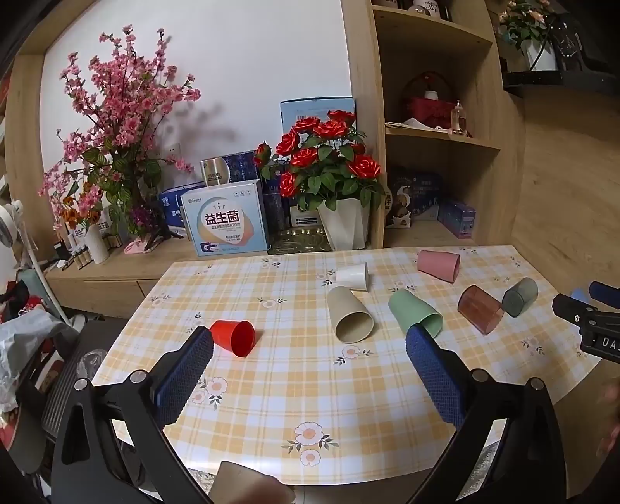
From the red cup at <235, 336>, how far is the green cup at <410, 310> in cm? A rough figure will do.
Answer:
about 31 cm
Measure the beige cup at <345, 314> to the boxed product at <227, 221>, straight line. Report lengths in cm. A rough figure will do.
Answer:
about 54 cm
depth of the beige cup at <345, 314>
Report lengths in cm. A rough figure will do.
Answer:
about 38 cm
Test: the beige cup at <345, 314> width greater than 11 cm? Answer yes or no.
Answer:
no
